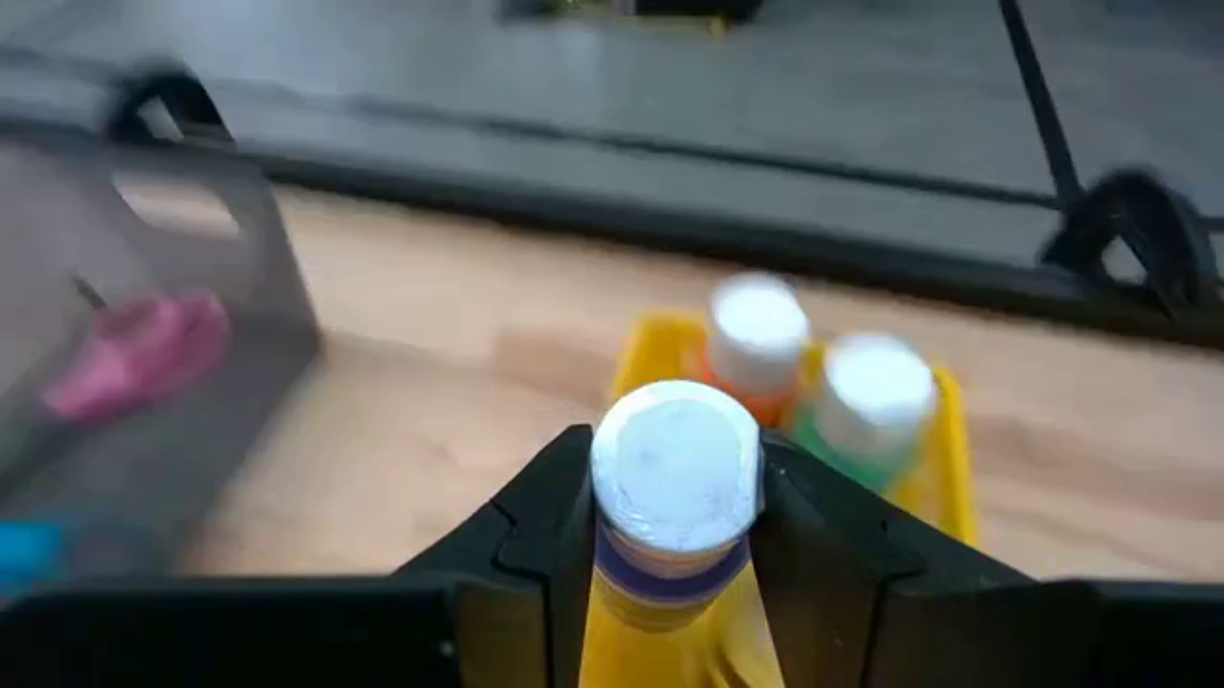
Looking at the picture, what's the actual width of the white cap near (758, 322)?

26 mm

Between the white cap near (758, 322) and the yellow tray, which is nearer the lens?

The white cap

distance from the white cap near (758, 322) to the yellow tray near (932, 494)?

99 mm

